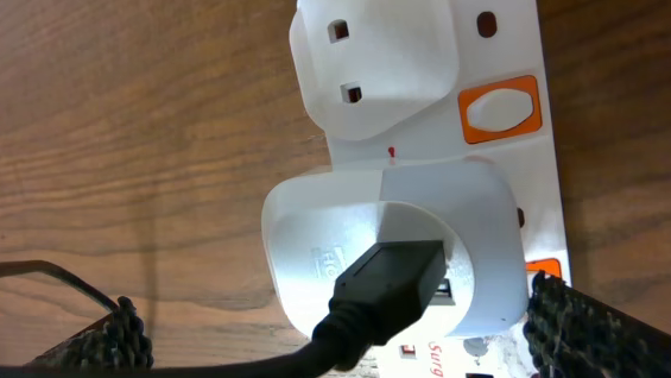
Query: Estimate how far from the lens the spot at pixel (470, 344) is. Give it in cm.
Result: Somewhere near 12.5 cm.
Query: Report the depth value at the spot at pixel (154, 271). Give it in cm.
Result: Close to 20.9 cm.
Query: what is distance of the spot at pixel (447, 321) to the camera
Give it in cm.
Result: Close to 9.1 cm.
Query: camera to the spot at pixel (105, 8) distance pls
Give it in cm.
Result: It's about 17.6 cm away.
